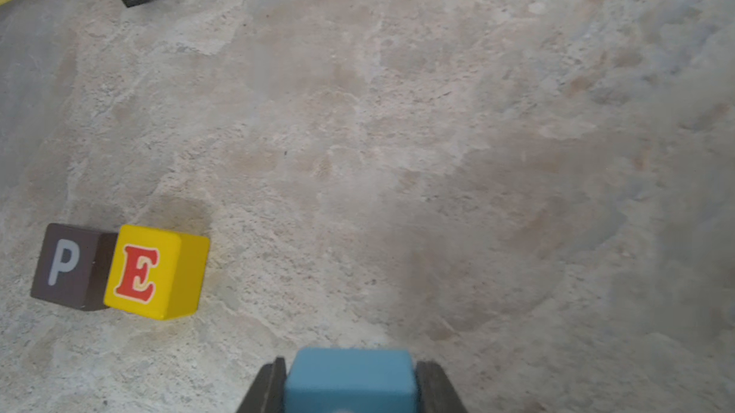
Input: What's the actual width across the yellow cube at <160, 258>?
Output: 1.4 in or so.
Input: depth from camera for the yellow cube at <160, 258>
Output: Close to 6.1 in.
